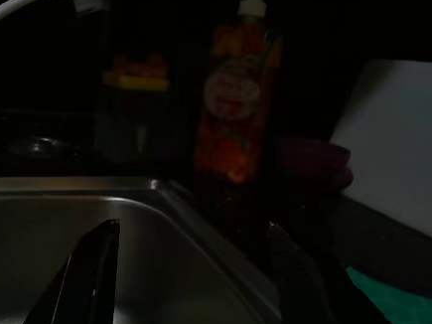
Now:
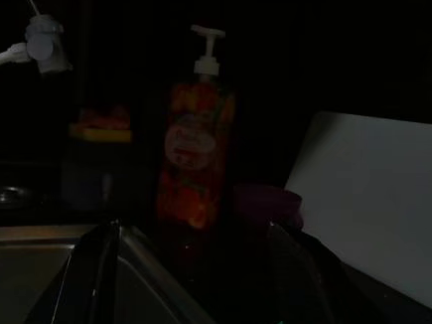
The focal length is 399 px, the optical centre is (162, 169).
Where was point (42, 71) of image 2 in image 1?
[78, 8]
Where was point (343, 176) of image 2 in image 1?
[396, 128]
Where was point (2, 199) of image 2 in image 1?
[36, 148]
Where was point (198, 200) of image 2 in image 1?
[238, 152]
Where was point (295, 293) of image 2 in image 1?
on the gripper
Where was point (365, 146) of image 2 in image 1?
[425, 95]
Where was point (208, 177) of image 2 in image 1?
[250, 128]
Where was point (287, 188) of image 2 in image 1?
[333, 141]
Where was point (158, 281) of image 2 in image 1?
[199, 233]
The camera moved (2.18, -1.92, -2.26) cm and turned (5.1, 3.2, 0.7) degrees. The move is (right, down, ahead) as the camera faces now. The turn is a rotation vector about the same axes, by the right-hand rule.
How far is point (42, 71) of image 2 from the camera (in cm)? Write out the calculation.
Match in image 1: (78, 8)
Lens distortion: small
Without the rotation = (78, 8) rotated by (-5.1, -3.2, -0.7) degrees = (56, 47)
Disparity in y = 47 - 71 = -24 px
Pixels from centre = 47 - 169 = -122 px
Depth = (focal length · move down - pixels from centre · move ahead) / disparity = (399 · (-1.92) - (-122) · (-2.26)) / (-24) = (-766.08 - 275.72) / (-24) = -1041.8 / (-24) = 43.4 cm
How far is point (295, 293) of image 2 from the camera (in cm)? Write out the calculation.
Match in image 1: it moves with the camera, so can't triangulate
Estimated depth ≈ 9.0 cm
